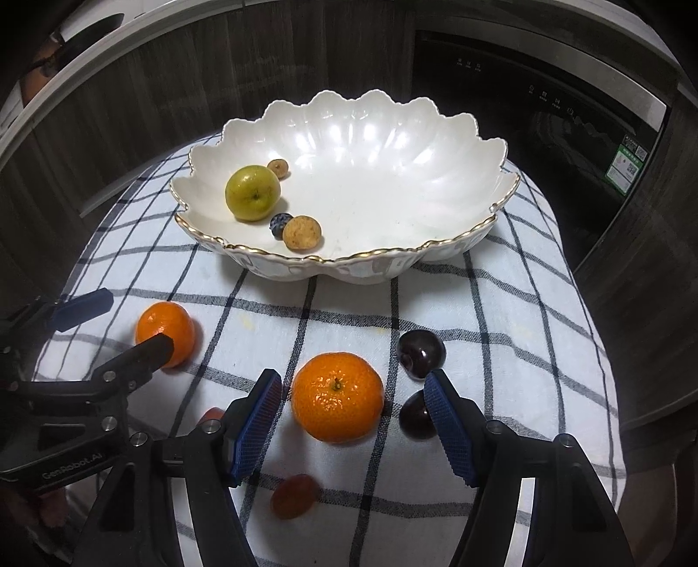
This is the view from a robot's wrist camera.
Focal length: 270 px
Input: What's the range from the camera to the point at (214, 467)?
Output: About 2.2 in
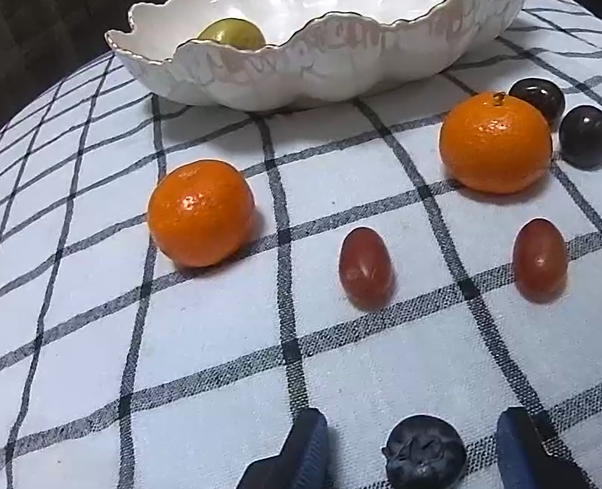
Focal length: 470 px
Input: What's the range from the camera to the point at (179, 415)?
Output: About 5.6 in
